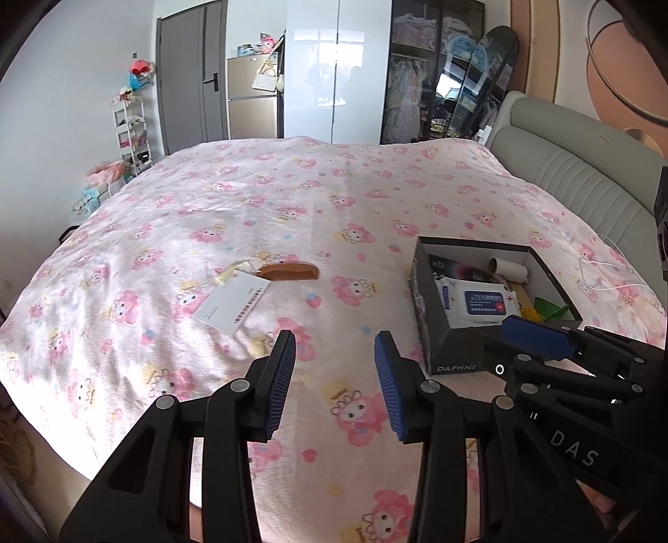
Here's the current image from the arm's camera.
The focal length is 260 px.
The z-distance from the camera to the point at (x=408, y=353) is 0.39 m.
Looking at the point at (x=472, y=150) and the point at (x=452, y=197), what sits nearer the lens is the point at (x=452, y=197).
The point at (x=375, y=412) sits 0.31 m from the camera.
The 3D distance between the point at (x=472, y=150) and the point at (x=408, y=353) comes to 1.16 m.
